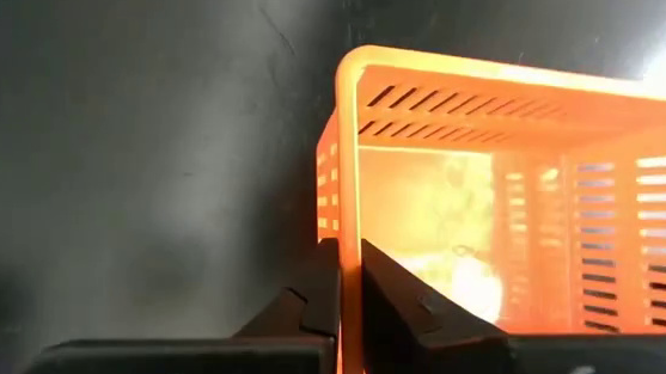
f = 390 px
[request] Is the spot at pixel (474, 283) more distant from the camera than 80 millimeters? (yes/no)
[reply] yes
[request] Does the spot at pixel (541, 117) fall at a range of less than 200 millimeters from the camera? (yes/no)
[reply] yes
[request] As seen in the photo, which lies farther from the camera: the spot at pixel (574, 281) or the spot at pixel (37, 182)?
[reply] the spot at pixel (574, 281)
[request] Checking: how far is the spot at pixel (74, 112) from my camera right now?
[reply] 167 millimeters
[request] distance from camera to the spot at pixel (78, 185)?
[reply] 165 millimeters
